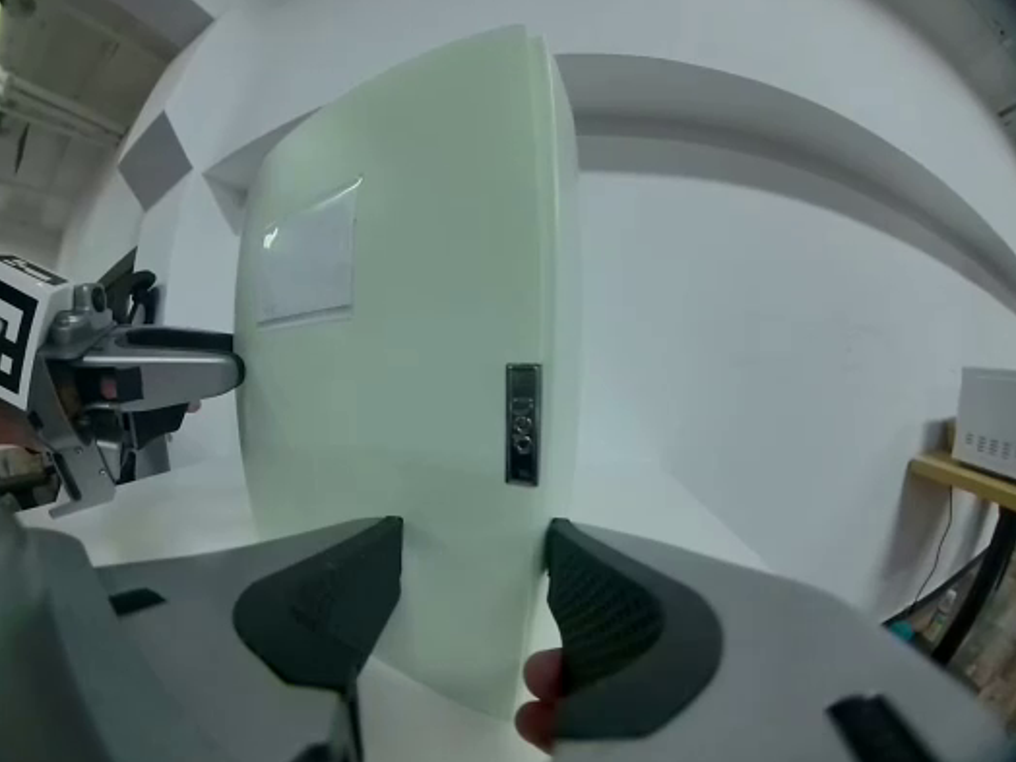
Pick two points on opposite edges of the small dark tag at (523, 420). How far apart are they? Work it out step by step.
Physical size ~ 3.5 cm
Edge pixels: (523, 363), (523, 483)
Size in pixels = 483 - 363 = 120 px
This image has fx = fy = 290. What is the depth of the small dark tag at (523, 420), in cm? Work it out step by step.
Distance from the camera = focal length * physical size / size in pixels = 290 * 3.5 / 120 = 8.5 cm
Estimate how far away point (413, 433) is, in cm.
9.6
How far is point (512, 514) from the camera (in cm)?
8.3
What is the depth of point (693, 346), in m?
0.471
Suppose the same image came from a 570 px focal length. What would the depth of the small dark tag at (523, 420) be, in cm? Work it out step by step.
Distance from the camera = focal length * physical size / size in pixels = 570 * 3.5 / 120 = 16.6 cm
